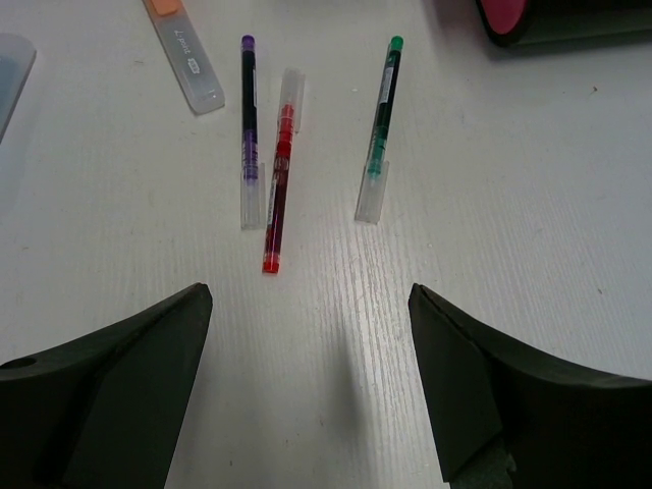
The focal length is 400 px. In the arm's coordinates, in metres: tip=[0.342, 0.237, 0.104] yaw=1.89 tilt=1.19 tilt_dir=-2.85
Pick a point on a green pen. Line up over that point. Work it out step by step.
Green pen: pixel (374, 177)
Where the gripper would land: (303, 324)
Error right in the image ~ 0.042 m
Error up in the image ~ 0.092 m
Image right, in the arm's axes = (cos(yaw), sin(yaw)) = (cos(1.89), sin(1.89)) = (-0.314, 0.949)
Image up, in the arm's axes = (-sin(yaw), cos(yaw)) = (-0.949, -0.314)
Move = error right * image right + error up * image up = 0.042 * (-0.314, 0.949) + 0.092 * (-0.949, -0.314) = (-0.100, 0.011) m
New position = tip + move = (0.342, 0.237) + (-0.100, 0.011) = (0.242, 0.248) m
Length of the move = sqrt((-0.100)**2 + 0.011**2) = 0.101 m
Already lined up (within 0.02 m)? 0.101 >= 0.02, so no
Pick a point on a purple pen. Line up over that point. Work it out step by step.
Purple pen: pixel (252, 180)
Where the gripper would land: (303, 324)
Error right in the image ~ -0.036 m
Error up in the image ~ 0.087 m
Image right, in the arm's axes = (cos(yaw), sin(yaw)) = (cos(1.89), sin(1.89)) = (-0.314, 0.949)
Image up, in the arm's axes = (-sin(yaw), cos(yaw)) = (-0.949, -0.314)
Move = error right * image right + error up * image up = -0.036 * (-0.314, 0.949) + 0.087 * (-0.949, -0.314) = (-0.071, -0.061) m
New position = tip + move = (0.342, 0.237) + (-0.071, -0.061) = (0.271, 0.176) m
Length of the move = sqrt((-0.071)**2 + (-0.061)**2) = 0.094 m
Already lined up (within 0.02 m)? 0.094 >= 0.02, so no
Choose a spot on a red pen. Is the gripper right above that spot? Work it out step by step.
Red pen: pixel (292, 78)
Where the gripper would land: (303, 324)
Error right in the image ~ -0.013 m
Error up in the image ~ 0.169 m
Image right, in the arm's axes = (cos(yaw), sin(yaw)) = (cos(1.89), sin(1.89)) = (-0.314, 0.949)
Image up, in the arm's axes = (-sin(yaw), cos(yaw)) = (-0.949, -0.314)
Move = error right * image right + error up * image up = -0.013 * (-0.314, 0.949) + 0.169 * (-0.949, -0.314) = (-0.156, -0.065) m
New position = tip + move = (0.342, 0.237) + (-0.156, -0.065) = (0.186, 0.172) m
Length of the move = sqrt((-0.156)**2 + (-0.065)**2) = 0.169 m
Lined up (within 0.02 m)? 0.169 >= 0.02, so no
